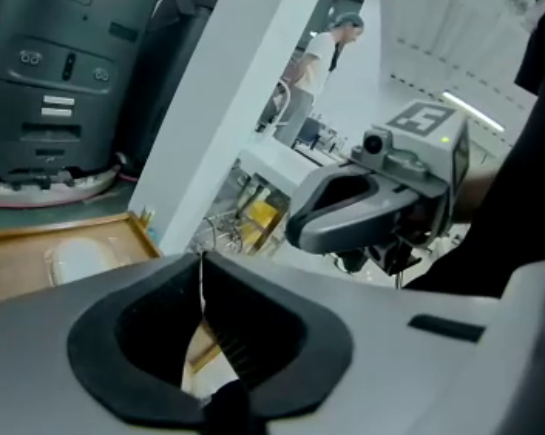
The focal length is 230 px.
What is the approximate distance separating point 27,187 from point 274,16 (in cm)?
96.0

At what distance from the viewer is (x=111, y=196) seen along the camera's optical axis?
892mm

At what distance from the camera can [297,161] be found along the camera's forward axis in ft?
4.086

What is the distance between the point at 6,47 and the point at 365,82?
19.999ft

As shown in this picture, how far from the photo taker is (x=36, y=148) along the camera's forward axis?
0.456 metres

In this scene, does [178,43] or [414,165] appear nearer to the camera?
[414,165]

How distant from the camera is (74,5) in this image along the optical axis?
277 millimetres

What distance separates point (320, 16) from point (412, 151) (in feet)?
23.473

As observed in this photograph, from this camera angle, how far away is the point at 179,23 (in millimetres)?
715

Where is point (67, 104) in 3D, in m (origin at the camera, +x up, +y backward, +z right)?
(0.309, -0.455, -0.603)

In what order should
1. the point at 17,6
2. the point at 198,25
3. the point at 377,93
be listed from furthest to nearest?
the point at 377,93, the point at 198,25, the point at 17,6

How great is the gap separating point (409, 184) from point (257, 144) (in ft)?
3.083

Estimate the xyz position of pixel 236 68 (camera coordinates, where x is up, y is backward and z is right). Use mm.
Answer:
(424, -574, -83)

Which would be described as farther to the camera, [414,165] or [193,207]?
[193,207]

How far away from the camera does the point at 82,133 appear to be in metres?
0.572

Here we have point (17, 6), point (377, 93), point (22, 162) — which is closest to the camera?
point (17, 6)

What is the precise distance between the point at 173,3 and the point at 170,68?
0.328 m

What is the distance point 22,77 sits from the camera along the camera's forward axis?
293 mm

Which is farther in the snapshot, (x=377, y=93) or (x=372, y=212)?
(x=377, y=93)

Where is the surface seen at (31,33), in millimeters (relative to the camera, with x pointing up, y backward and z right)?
(417, -239, -568)

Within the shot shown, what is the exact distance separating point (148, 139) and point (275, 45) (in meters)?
0.726

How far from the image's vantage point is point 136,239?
387mm

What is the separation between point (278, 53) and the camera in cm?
62.2
